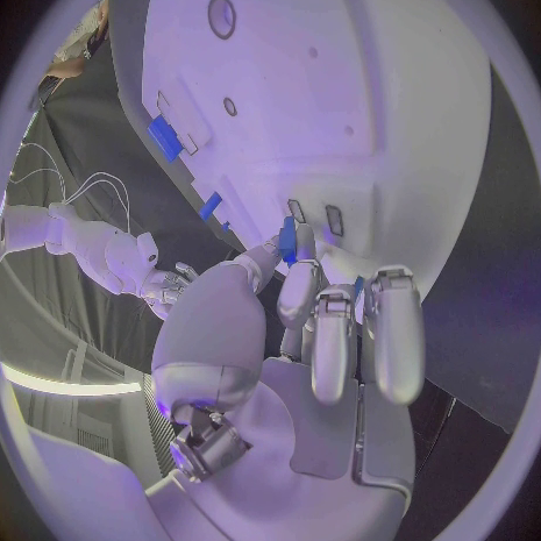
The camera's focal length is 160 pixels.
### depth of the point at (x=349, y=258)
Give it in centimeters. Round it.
14cm

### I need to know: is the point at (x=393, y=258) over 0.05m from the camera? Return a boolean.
true

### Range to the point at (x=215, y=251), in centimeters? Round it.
116cm

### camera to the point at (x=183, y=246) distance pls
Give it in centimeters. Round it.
98cm

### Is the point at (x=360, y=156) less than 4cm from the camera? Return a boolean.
false

